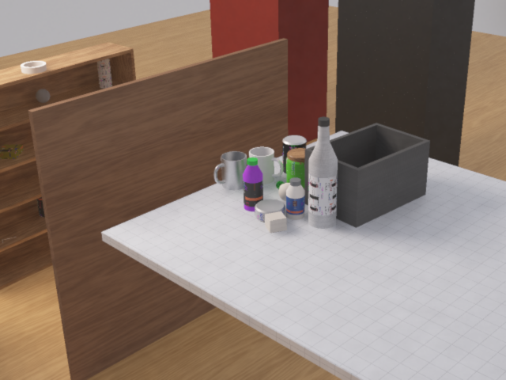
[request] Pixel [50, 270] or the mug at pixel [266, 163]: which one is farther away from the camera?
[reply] pixel [50, 270]
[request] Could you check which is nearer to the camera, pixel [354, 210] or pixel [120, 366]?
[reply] pixel [354, 210]
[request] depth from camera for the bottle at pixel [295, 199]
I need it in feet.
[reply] about 6.9 feet
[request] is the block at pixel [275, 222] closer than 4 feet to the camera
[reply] no
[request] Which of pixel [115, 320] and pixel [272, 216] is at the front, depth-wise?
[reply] pixel [272, 216]
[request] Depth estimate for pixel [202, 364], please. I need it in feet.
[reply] about 8.6 feet
